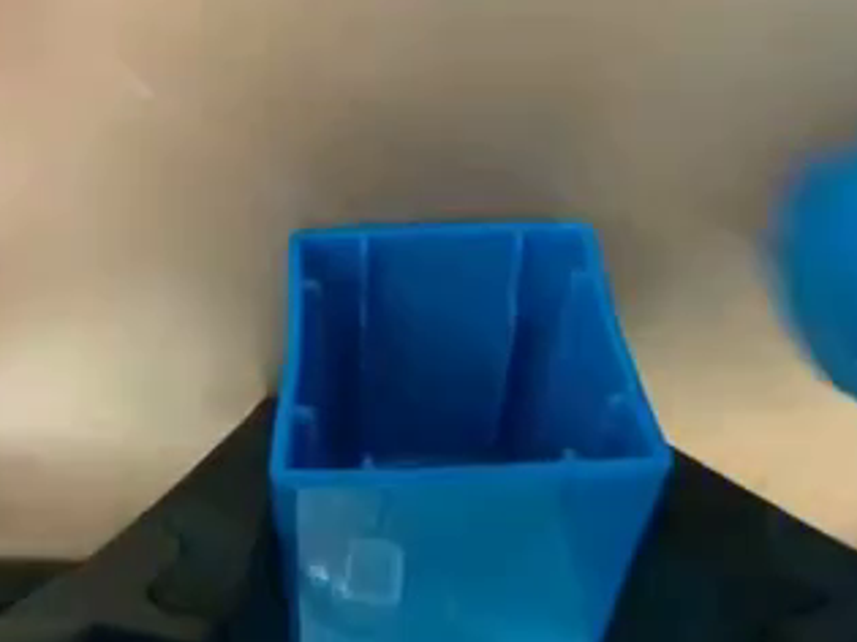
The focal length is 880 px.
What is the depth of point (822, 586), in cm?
6.1
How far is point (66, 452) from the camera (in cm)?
10.8
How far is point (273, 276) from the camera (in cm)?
9.4
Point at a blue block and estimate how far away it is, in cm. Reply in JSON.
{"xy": [469, 444], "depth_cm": 10.7}
